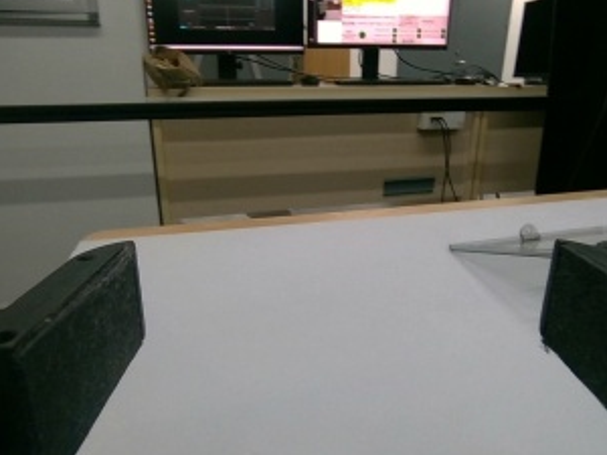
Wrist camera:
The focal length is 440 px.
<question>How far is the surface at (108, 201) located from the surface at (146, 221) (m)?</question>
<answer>Just about 0.127 m.</answer>
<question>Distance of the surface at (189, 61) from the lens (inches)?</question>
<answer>Somewhere near 50.8 in.</answer>
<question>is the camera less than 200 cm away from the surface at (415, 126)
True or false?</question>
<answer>true</answer>
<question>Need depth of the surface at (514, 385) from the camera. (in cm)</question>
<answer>I'd say 21.9 cm.</answer>
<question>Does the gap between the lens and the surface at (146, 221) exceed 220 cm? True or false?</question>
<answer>false</answer>
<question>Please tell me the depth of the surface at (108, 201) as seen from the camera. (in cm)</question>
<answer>Its depth is about 131.2 cm.</answer>
